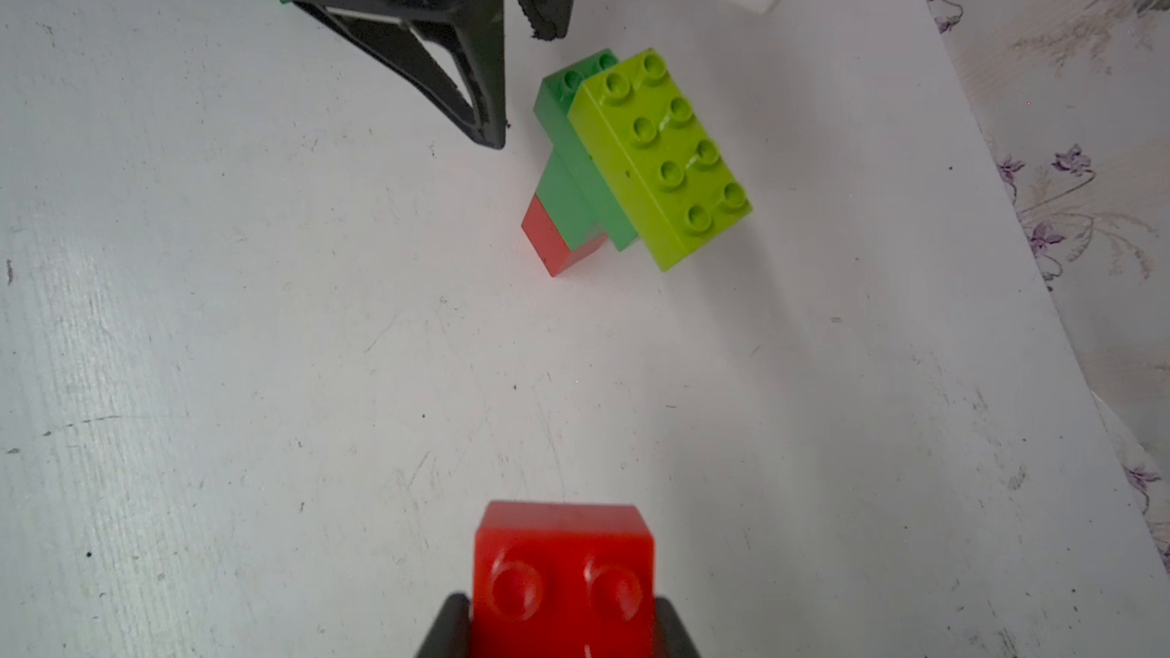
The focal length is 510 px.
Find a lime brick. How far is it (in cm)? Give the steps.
Position in the image: (651, 149)
Edge pixels: (604, 71), (708, 240)
Apparent span = √((708 − 604)² + (240 − 71)²) = 198 px
Physical span ≈ 6.2 cm
Distance = focal length × physical span / apparent span = 510 × 6.2 / 198 = 16.0 cm
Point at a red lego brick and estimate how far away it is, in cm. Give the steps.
Position in the image: (565, 561)
Edge pixels: (470, 647), (651, 653)
Apparent span = √((651 − 470)² + (653 − 647)²) = 181 px
Physical span ≈ 2.9 cm
Distance = focal length × physical span / apparent span = 510 × 2.9 / 181 = 8.2 cm
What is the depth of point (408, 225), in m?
0.263
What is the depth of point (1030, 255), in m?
0.374
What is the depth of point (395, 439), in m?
0.243
